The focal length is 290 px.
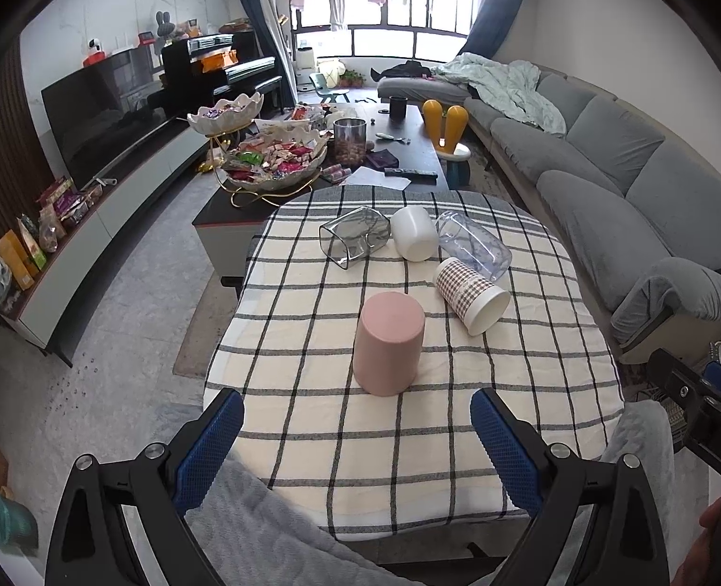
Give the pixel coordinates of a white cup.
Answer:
(413, 232)

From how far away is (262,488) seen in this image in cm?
22.5

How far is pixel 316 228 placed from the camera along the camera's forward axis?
49.8 cm

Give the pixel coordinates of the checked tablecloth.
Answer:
[524,368]

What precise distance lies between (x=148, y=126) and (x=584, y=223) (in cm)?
258.9

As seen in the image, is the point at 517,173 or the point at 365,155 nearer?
the point at 365,155

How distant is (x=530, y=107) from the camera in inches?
58.05

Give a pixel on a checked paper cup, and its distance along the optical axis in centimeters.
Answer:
(471, 295), 33.5 centimeters

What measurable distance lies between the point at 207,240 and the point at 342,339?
0.58 metres

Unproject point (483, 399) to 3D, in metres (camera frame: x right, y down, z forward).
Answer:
(0.047, 0.039, 0.097)

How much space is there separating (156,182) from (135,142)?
0.45 meters

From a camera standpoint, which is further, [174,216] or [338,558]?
[174,216]

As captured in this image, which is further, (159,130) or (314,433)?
(159,130)

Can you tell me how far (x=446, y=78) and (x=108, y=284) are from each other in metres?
3.04

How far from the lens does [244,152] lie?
675mm

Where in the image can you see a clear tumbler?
(473,246)

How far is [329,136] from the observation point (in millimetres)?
688

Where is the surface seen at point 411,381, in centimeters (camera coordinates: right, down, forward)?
(5.9, 10.0, 31.6)

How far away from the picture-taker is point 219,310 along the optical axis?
999 millimetres

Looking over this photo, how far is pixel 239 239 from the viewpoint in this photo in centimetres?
71.4

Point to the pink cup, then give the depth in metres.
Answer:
[389, 345], 0.242 metres

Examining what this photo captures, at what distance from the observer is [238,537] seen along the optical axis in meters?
0.18

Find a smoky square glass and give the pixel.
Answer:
[356, 238]
